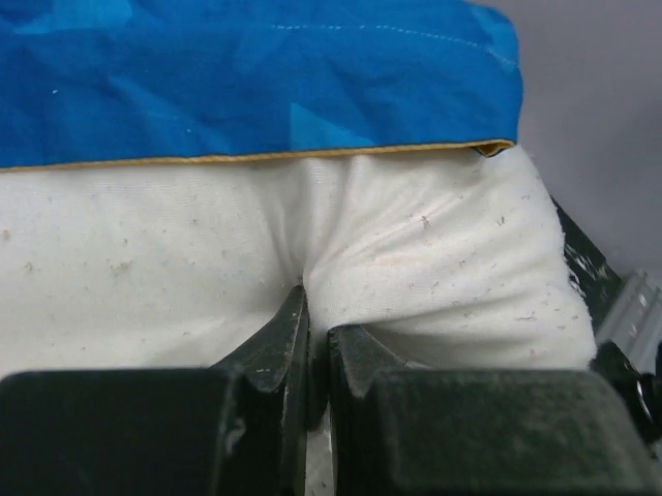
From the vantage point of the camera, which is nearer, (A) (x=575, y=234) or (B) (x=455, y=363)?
(B) (x=455, y=363)

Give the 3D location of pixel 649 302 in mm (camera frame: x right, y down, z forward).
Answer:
(486, 77, 597)

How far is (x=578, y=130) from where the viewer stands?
608 mm

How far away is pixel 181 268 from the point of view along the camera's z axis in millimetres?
152

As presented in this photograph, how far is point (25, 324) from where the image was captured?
144mm

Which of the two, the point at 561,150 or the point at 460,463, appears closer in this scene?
the point at 460,463

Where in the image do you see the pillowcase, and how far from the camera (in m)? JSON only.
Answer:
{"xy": [260, 72], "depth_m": 0.160}

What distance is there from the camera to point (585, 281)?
22.12 inches

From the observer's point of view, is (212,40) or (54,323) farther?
(212,40)

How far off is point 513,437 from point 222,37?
0.18 metres

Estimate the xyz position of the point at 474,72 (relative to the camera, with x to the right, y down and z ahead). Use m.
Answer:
(0.058, -0.068, 0.154)

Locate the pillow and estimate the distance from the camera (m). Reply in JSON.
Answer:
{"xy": [414, 259], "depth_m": 0.133}

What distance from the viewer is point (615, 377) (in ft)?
1.40

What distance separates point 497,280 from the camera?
0.449 ft

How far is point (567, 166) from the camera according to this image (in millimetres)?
635

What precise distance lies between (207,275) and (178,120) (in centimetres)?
6.3

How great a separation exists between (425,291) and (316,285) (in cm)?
3.5

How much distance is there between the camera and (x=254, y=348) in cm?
9.2

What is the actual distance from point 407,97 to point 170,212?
3.93 inches
